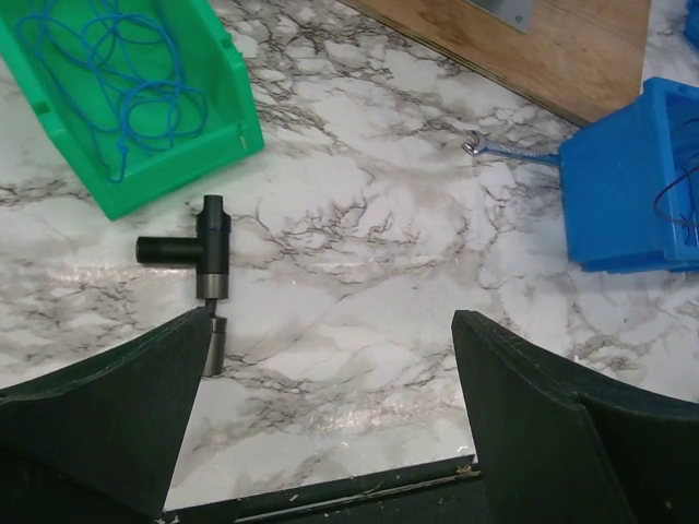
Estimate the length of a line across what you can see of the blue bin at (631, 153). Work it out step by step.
Actual span: about 14.8 cm
Edge pixels: (629, 106), (629, 272)
Span in pixels = 272 - 106 = 166 px
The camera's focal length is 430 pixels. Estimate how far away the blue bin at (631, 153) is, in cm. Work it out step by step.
Distance = focal length * actual span / span in pixels = 430 * 14.8 / 166 = 38.3 cm
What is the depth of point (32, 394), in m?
0.074
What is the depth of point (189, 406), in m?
0.128
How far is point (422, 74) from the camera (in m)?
0.414
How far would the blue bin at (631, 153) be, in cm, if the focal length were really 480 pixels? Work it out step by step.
Distance = focal length * actual span / span in pixels = 480 * 14.8 / 166 = 42.8 cm
